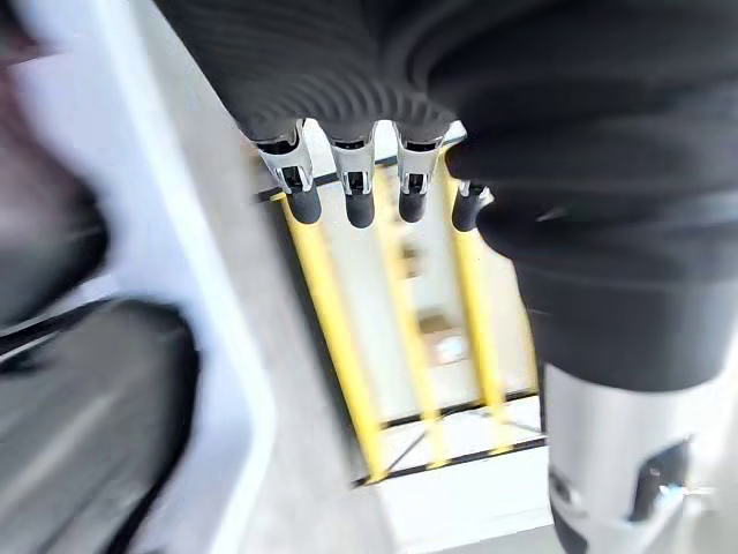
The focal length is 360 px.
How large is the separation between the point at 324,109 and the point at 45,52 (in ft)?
0.580

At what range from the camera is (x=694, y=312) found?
0.048 meters

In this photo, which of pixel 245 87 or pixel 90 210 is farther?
pixel 90 210

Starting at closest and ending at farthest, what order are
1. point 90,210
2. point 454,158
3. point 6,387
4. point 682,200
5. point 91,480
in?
1. point 682,200
2. point 454,158
3. point 6,387
4. point 91,480
5. point 90,210

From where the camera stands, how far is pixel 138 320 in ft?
0.582

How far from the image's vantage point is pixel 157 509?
0.189 meters

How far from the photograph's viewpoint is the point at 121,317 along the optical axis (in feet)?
0.558

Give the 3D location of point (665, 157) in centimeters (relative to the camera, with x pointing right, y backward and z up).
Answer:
(3.4, -4.3, 1.7)

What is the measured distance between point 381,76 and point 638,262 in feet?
0.175

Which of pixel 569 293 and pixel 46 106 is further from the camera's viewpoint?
pixel 46 106

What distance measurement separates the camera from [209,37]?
2.66 inches

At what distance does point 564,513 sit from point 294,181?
0.472 ft

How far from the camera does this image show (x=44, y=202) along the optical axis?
0.507ft

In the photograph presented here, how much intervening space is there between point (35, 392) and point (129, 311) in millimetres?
53

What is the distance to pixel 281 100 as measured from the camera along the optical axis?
0.083 m

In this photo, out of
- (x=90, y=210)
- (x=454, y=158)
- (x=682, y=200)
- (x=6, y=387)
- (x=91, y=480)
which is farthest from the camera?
(x=90, y=210)

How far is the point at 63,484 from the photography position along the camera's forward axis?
134 mm

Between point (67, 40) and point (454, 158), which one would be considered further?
point (67, 40)

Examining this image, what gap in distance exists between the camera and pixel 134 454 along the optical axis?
6.58 inches

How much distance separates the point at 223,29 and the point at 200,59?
0.046 ft

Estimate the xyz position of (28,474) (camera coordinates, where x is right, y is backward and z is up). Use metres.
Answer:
(-0.119, -0.122, -0.061)

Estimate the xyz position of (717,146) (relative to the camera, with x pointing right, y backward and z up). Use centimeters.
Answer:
(3.9, -4.1, 1.8)
